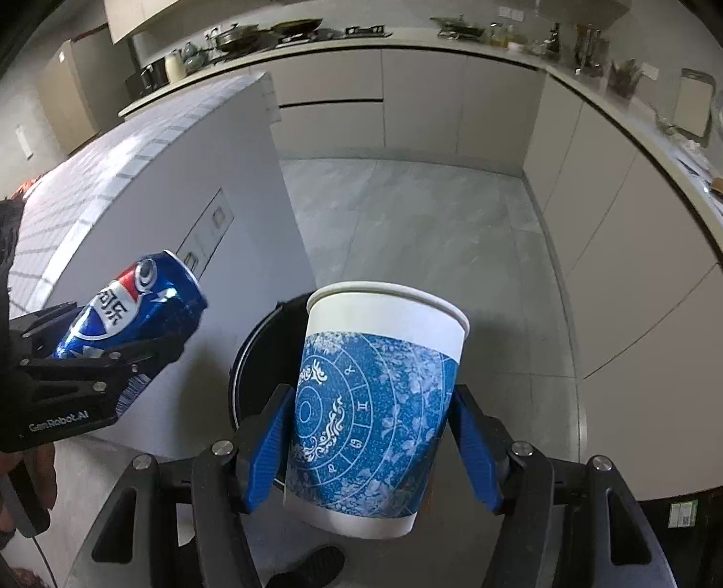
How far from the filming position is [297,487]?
0.272ft

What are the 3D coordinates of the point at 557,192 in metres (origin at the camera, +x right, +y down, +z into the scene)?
(0.823, -0.447, 0.987)

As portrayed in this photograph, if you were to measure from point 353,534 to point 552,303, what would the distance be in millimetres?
1199

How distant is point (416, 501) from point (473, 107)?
63.22 inches

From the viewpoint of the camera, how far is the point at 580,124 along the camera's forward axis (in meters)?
0.712

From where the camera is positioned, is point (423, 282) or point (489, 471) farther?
point (423, 282)

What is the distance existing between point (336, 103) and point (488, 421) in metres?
1.660

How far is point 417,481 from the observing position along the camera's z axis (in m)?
0.083

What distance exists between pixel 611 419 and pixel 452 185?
4.290ft

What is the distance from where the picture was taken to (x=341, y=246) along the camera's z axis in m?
1.240

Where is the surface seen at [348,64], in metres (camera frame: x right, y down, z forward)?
(-0.073, -1.143, 1.125)

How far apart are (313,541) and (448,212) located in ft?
4.635

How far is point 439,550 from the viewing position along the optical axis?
569mm

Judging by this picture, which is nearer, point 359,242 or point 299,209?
point 359,242

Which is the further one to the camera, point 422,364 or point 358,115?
point 358,115

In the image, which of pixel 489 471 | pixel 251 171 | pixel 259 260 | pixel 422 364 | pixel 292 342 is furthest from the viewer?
pixel 259 260

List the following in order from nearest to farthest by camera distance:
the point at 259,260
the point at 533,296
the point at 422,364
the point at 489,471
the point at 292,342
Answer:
the point at 489,471
the point at 422,364
the point at 292,342
the point at 259,260
the point at 533,296

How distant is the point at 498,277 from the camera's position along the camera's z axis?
1084 millimetres

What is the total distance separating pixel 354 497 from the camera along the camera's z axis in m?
0.076

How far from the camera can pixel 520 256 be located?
113.6 centimetres

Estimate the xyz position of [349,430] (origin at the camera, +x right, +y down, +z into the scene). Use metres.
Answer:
(-0.004, 0.042, 0.083)

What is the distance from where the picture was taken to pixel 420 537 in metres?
0.601

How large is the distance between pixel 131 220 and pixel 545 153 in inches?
59.14
